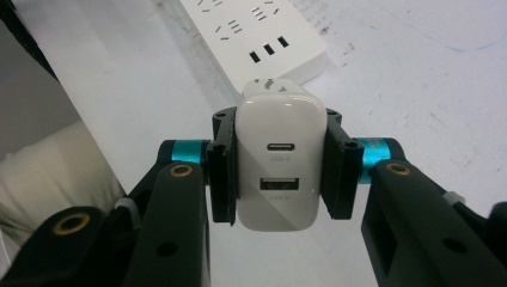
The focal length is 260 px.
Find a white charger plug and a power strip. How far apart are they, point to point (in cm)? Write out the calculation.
White charger plug: at (280, 122), depth: about 9.6 cm
Power strip: at (264, 43), depth: about 22.5 cm
Gap across the image: about 7.9 cm
Depth gap = 22.5 - 9.6 = 12.9 cm
Straight-line distance = sqrt(gap across the image^2 + depth gap^2) = sqrt(7.9^2 + 12.9^2) = 15.1 cm
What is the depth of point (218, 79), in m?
0.26
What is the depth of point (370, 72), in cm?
23.5
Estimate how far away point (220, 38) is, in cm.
23.4
